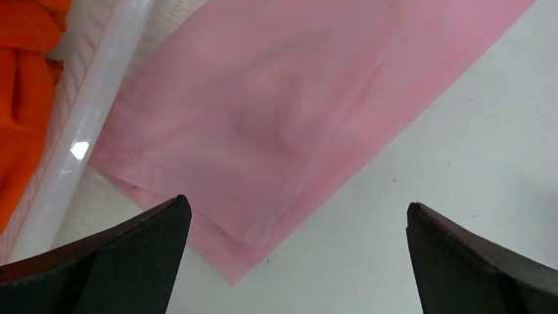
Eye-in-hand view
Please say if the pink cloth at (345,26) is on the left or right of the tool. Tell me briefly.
Right.
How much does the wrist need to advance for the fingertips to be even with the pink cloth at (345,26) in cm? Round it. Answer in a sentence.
It's 20 cm.
